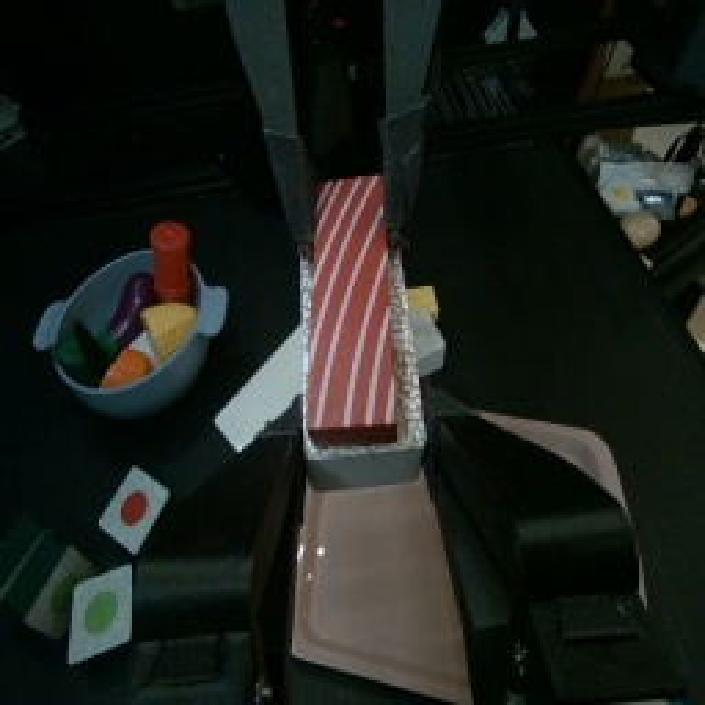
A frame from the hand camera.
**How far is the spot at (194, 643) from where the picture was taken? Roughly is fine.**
7 cm.

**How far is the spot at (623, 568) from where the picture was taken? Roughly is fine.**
7 cm.

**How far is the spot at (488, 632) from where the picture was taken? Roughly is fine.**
10 cm.

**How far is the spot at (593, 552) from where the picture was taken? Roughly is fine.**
7 cm.

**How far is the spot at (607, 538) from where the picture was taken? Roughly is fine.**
7 cm.

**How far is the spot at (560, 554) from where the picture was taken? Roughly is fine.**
7 cm.

